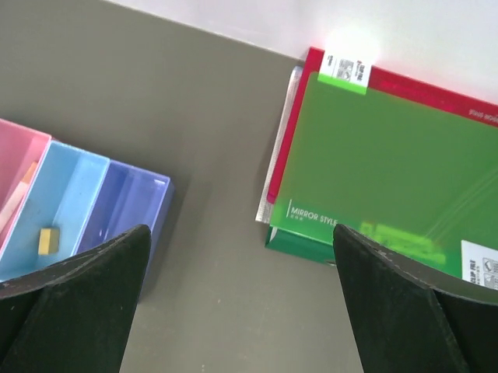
Input: Euclidean distance, fingertips → the pink box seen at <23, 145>? Tell me briefly.
Output: Around 407 millimetres, I'd say.
Input: am i left of the tan eraser seen at <49, 235>
Output: No
Input: Is the green binder at a distance of less than 170 millimetres from the tips of the gripper fingers?
Output: No
Input: How far does the arm still need to advance before the fingertips are even with the tan eraser seen at <49, 235>? Answer in a sentence.
Output: The tan eraser seen at <49, 235> is 121 millimetres ahead.
